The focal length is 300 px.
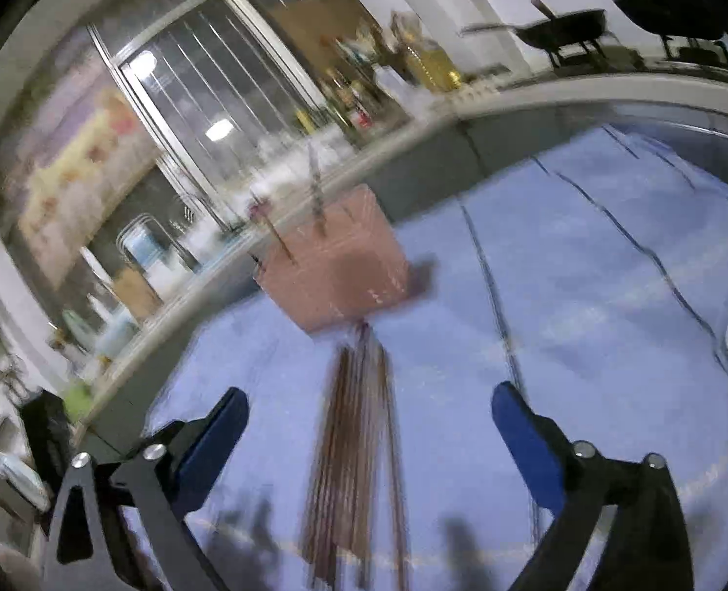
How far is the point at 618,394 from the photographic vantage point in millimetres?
135

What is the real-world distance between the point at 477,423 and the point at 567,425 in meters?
0.066

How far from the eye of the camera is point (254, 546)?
0.630 ft

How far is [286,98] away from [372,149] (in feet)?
2.884

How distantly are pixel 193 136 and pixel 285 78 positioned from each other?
55.3cm

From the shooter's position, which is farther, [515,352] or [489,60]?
[489,60]

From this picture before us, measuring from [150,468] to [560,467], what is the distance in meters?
0.106

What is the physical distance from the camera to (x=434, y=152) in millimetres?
815

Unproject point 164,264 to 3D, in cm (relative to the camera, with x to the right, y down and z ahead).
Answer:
(-92.9, -15.3, 117.4)

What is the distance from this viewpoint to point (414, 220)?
518 millimetres

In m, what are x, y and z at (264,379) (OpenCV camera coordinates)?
(-0.134, 0.113, 0.380)

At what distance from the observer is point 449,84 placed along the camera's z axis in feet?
2.955

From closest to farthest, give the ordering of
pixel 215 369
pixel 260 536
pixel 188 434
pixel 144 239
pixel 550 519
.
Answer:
pixel 188 434 → pixel 550 519 → pixel 260 536 → pixel 215 369 → pixel 144 239

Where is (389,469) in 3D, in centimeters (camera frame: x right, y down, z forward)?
(1.9, 13.2, 20.1)

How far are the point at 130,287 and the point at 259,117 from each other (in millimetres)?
1062

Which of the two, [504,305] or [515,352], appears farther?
[504,305]

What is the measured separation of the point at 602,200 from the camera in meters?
0.260

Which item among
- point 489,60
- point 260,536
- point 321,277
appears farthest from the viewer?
point 489,60

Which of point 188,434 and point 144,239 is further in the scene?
point 144,239

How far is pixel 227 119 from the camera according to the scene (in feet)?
4.041

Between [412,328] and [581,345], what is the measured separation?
16.7cm

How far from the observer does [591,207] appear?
0.266 metres

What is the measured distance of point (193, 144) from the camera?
120.7 cm
